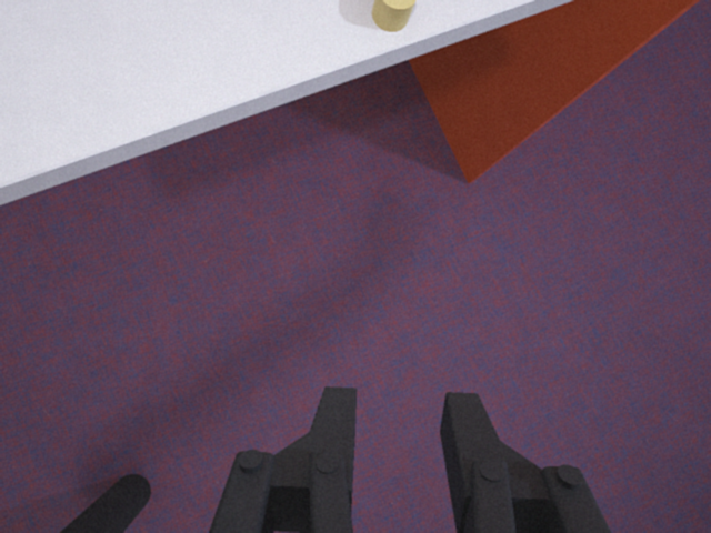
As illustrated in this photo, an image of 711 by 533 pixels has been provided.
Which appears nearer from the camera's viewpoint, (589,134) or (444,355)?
(444,355)

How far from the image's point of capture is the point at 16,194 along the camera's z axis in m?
0.351

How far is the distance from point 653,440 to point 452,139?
41.32 inches

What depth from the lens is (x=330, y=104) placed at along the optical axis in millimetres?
1323

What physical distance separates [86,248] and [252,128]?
1.766 ft

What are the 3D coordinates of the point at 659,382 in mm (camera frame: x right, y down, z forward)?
(899, 343, 1353)

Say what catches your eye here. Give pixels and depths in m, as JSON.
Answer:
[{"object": "cylinder", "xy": [392, 13], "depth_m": 0.371}]

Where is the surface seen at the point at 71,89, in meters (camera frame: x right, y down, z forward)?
(-0.216, -0.135, 0.347)

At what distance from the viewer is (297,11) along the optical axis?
1.258 feet

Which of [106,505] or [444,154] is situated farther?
[444,154]

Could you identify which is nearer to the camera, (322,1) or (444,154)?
(322,1)

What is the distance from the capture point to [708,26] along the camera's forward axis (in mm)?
1563

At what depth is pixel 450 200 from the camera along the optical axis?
1336mm

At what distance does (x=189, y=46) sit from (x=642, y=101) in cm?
158.2

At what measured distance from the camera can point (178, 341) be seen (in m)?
1.173

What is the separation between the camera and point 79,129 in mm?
344

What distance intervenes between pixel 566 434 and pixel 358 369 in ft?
2.039

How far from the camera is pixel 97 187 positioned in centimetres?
119.7
